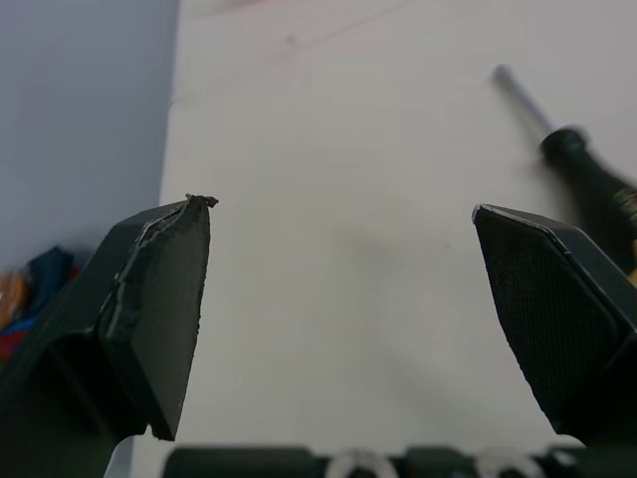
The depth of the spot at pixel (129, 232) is 7.1 cm.
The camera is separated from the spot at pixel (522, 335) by 7.8 cm.
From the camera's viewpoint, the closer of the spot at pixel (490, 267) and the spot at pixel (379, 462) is the spot at pixel (379, 462).
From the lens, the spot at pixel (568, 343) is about 6.4 cm away.
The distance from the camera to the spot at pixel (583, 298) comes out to 6.1 cm.
